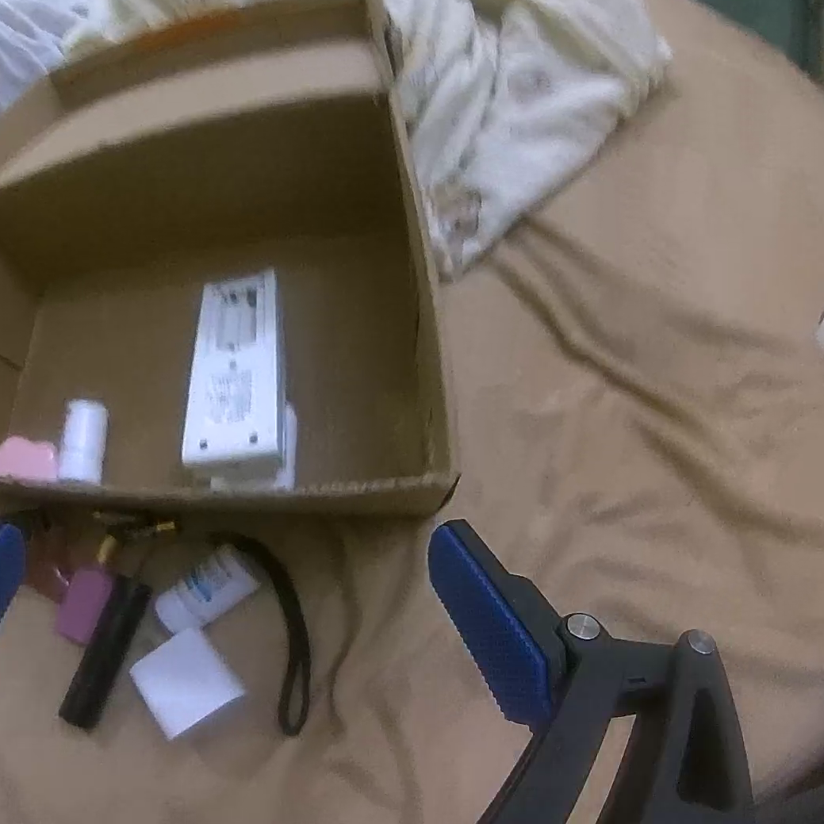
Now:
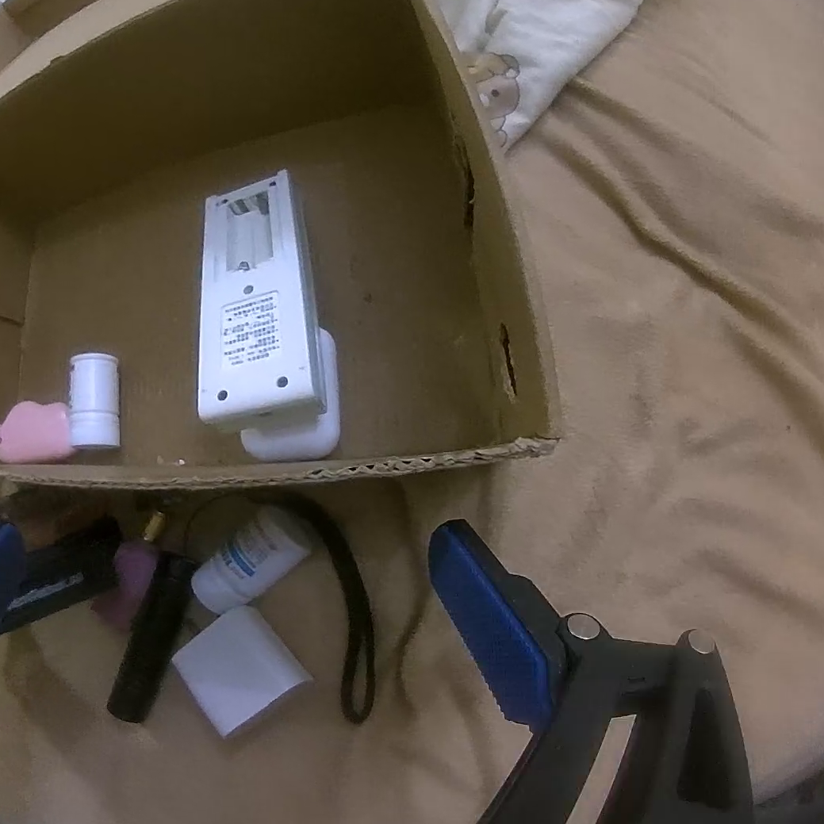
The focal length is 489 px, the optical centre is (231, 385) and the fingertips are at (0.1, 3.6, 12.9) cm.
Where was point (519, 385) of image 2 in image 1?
[434, 449]
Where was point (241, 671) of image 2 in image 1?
[191, 683]
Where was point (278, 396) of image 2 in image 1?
[249, 449]
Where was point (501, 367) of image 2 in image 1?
[428, 445]
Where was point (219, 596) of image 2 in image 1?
[178, 617]
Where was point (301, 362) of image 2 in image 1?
[270, 426]
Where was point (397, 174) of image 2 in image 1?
[365, 288]
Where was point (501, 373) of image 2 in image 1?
[428, 450]
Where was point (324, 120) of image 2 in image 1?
[312, 235]
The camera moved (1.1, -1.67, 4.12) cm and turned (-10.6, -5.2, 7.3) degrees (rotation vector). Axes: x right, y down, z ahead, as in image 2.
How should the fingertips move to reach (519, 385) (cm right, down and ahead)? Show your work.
Match in image 1: (434, 449)
Lens distortion: too large to triangulate
Depth by eye ≈ 11.1 cm
Right of the camera ≈ 7.5 cm
Down from the camera ≈ 0.0 cm
From the fingertips = (right, down, depth) - fingertips = (7.5, 0.0, 11.1) - (0.1, 3.6, 12.9) = (7.4, -3.6, -1.8) cm
Between the fingers? no
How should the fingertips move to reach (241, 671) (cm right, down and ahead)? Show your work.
Match in image 1: (191, 683)
Lens distortion: significant, but it mostly cancels in the depth
With the camera's turn undone = (191, 683) rotated by (10.6, 5.2, -7.3) degrees = (266, 570)
Parallax in y = 570 - 671 = -101 px
Pixels from centre = 570 - 385 = 185 px
Depth = (focal length × move down - pixels from centre × move ahead) / parallax = (489 × (-1.67) - 185 × 4.12) / (-101) = (-816.63 - 762.2) / (-101) = -1578.83 / (-101) = 15.6 cm
Right of the camera ≈ 0.4 cm
Down from the camera ≈ 10.4 cm
From the fingertips = (right, down, depth) - fingertips = (0.4, 10.4, 15.6) - (0.1, 3.6, 12.9) = (0.3, 6.8, 2.7) cm
Between the fingers? no
